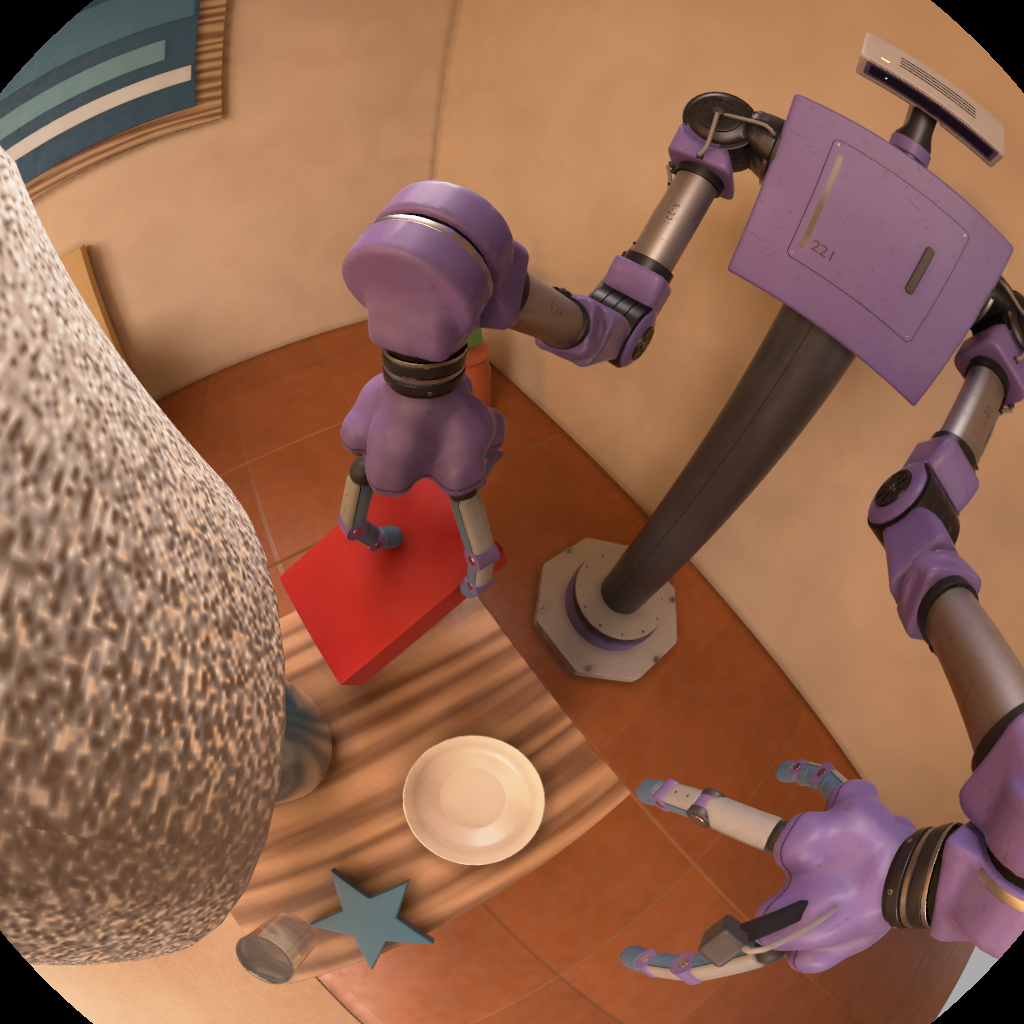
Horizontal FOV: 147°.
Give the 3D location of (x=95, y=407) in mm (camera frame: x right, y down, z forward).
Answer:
(-122, -31, 68)

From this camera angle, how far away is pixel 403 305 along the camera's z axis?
19.9 centimetres

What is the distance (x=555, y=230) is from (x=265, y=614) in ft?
5.447

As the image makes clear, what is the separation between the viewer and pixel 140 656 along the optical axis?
70mm

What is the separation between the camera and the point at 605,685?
117.3 cm

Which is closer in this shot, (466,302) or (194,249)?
(466,302)

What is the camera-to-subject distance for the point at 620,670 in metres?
1.163

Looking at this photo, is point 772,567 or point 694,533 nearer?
point 694,533

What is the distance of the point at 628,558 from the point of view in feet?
3.395

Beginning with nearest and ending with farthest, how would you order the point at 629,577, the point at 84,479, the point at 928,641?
the point at 84,479 < the point at 928,641 < the point at 629,577

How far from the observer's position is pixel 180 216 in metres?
1.028

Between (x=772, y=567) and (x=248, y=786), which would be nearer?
(x=248, y=786)

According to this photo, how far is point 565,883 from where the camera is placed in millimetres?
781

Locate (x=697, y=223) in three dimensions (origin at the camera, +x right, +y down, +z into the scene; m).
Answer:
(0.259, -0.403, 0.412)

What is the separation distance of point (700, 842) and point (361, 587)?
1.330m

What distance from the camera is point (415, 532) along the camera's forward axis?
41.1 centimetres

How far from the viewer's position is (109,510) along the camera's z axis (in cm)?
6.9

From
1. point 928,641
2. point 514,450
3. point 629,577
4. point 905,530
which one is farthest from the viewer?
point 514,450

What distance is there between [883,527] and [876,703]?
129.8 centimetres

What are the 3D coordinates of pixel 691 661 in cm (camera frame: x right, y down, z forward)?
(63.9, 53.2, 125.4)

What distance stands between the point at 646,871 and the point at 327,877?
39.61 inches

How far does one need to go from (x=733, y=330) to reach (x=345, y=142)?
79.16 inches

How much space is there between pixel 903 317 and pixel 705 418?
916 millimetres
